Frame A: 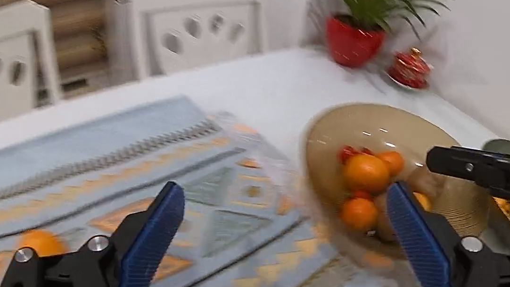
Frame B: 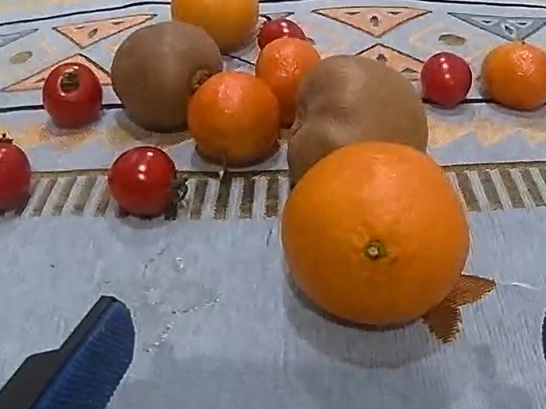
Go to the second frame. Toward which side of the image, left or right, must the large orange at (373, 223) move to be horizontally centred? left
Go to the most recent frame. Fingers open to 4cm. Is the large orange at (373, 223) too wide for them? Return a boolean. true
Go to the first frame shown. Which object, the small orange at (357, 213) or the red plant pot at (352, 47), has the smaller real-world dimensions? the small orange
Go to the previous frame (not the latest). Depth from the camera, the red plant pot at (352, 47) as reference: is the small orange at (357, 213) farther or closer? closer
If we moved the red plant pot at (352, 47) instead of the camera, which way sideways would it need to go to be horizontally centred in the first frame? left
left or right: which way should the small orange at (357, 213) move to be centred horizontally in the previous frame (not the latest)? left
